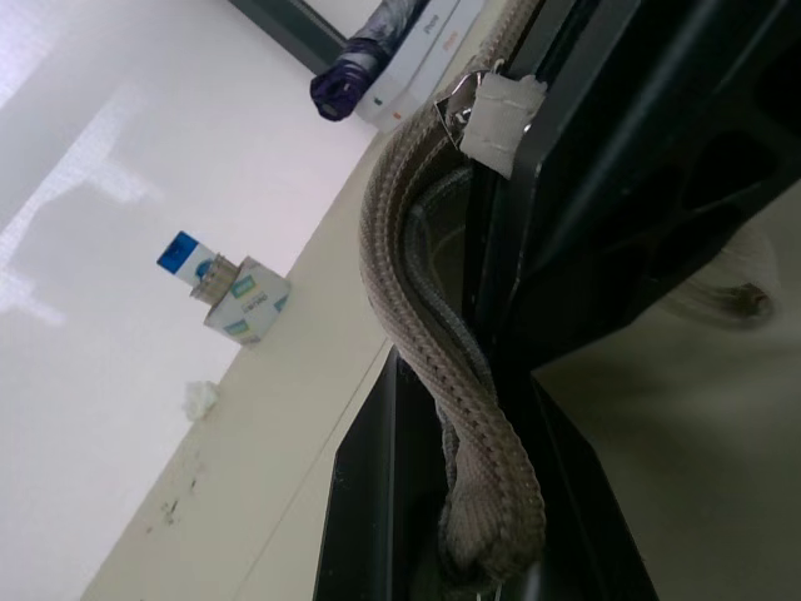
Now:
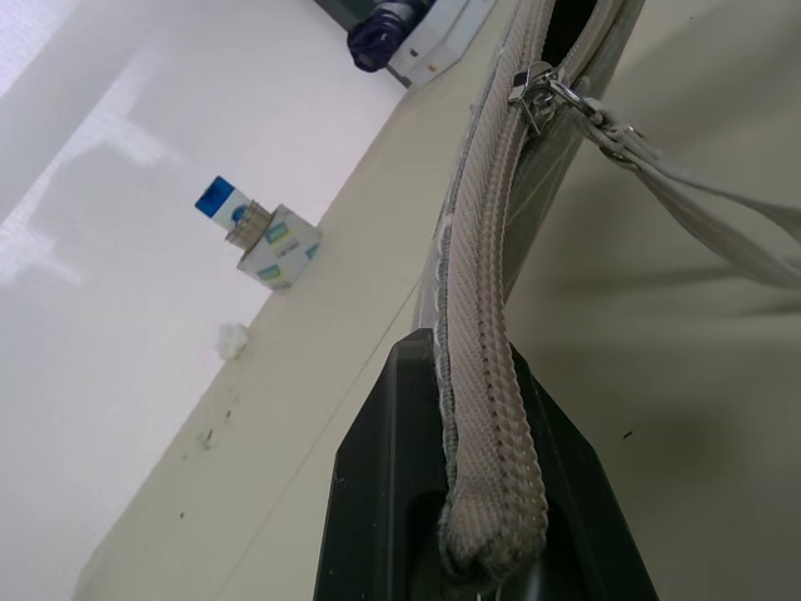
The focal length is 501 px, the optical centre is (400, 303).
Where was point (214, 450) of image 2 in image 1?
[179, 524]
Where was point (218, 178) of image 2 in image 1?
[181, 233]
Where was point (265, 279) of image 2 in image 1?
[234, 334]
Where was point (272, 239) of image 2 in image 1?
[238, 294]
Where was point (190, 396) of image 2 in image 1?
[157, 460]
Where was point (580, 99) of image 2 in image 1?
moved
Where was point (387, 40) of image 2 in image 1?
[350, 90]
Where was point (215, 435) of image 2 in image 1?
[181, 506]
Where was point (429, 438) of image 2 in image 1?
on the gripper
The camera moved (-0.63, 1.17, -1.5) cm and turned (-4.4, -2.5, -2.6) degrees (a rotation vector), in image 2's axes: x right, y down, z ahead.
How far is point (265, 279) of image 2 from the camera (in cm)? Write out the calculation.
Match in image 1: (234, 334)
Lens distortion: small
Corrected for the turn = (234, 334) rotated by (4.4, 2.5, 2.6) degrees = (258, 288)
Disparity in y = 288 − 279 = 9 px, too small to triangulate
Estimated depth ≈ 60.7 cm
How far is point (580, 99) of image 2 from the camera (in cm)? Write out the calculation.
Match in image 1: it moved, so can't triangulate
Estimated depth ≈ 8.6 cm
